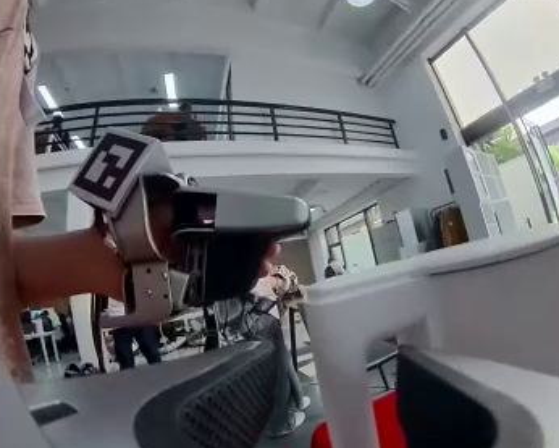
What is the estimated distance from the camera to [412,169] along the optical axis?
3995mm

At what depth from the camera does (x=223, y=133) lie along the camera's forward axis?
3622 mm

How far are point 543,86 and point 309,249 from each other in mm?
6888

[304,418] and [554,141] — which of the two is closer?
[304,418]

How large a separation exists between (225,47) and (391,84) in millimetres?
3348

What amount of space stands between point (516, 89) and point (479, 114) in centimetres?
75.1

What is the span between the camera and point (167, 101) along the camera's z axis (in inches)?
134.68

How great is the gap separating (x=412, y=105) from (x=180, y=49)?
4356 mm

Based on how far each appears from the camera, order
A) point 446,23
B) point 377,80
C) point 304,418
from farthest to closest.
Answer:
point 377,80 → point 446,23 → point 304,418

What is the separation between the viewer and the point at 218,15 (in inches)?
149.47

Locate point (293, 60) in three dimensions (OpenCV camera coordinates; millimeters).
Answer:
(142, -3068, 4106)

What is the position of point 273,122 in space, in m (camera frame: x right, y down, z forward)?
(-0.128, -1.600, 3.720)

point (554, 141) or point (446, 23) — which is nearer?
point (554, 141)

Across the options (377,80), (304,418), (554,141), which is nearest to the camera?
(304,418)

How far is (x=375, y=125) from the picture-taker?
4.22 meters

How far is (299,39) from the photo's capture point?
416.1cm

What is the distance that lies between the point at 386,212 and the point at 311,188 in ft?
6.06

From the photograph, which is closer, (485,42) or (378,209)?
(485,42)

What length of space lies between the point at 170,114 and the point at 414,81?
4.29 meters

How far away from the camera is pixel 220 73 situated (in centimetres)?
473.8

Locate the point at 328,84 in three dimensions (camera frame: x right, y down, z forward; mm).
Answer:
(849, -2668, 4208)

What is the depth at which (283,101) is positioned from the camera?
12.883 ft

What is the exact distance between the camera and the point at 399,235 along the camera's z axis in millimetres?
4096
